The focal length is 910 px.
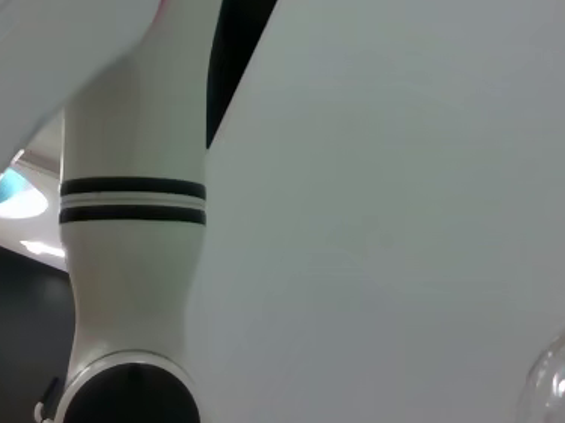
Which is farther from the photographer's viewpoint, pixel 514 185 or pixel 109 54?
pixel 514 185

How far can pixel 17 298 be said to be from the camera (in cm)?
521.9

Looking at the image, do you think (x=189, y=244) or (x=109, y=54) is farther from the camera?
(x=189, y=244)

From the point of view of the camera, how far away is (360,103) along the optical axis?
85.5 centimetres

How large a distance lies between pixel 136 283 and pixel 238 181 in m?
0.44

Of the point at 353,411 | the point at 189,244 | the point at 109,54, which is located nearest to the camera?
the point at 109,54

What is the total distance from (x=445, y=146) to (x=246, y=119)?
18.7 centimetres

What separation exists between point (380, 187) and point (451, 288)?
0.11m

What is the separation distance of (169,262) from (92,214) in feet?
0.13

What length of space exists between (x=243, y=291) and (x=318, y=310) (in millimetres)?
68

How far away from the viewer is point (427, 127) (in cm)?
84.4

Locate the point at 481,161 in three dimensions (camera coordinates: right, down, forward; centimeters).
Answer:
(18.2, -4.6, 82.9)

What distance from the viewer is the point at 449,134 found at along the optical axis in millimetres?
841

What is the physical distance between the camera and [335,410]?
76.6 centimetres

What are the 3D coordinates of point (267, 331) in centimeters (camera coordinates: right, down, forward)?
(-1.3, 10.4, 79.0)

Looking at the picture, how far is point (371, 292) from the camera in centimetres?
79.4

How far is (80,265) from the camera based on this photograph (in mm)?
399

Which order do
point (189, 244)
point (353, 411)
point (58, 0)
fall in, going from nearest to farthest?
1. point (58, 0)
2. point (189, 244)
3. point (353, 411)

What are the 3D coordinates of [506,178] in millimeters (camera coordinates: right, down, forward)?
(204, -30, 822)

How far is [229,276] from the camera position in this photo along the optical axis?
2.648 ft

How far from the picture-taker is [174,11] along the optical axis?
41.4 centimetres

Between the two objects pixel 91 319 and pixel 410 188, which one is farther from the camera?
pixel 410 188

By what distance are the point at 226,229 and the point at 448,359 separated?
0.738 feet
